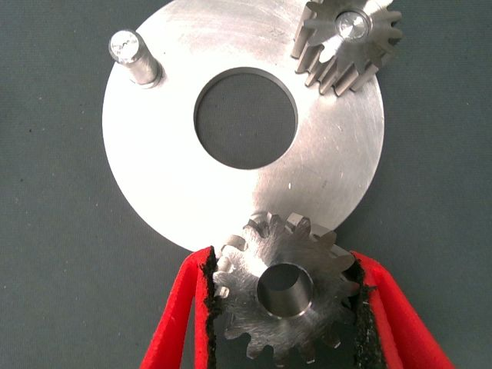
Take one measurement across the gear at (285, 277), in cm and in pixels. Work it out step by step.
Actual size: about 3.6 cm
Edges: (275, 215), (296, 346)
Apparent size = sqrt((296 - 275)^2 + (346 - 215)^2) = 133 px
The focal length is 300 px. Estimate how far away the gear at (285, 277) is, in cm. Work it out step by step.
Depth = focal length * actual size / apparent size = 300 * 3.6 / 133 = 8.1 cm
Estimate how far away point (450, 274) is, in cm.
14.9
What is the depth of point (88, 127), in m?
0.14
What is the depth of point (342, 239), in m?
0.14
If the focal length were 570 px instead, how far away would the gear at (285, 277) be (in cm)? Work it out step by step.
Depth = focal length * actual size / apparent size = 570 * 3.6 / 133 = 15.4 cm
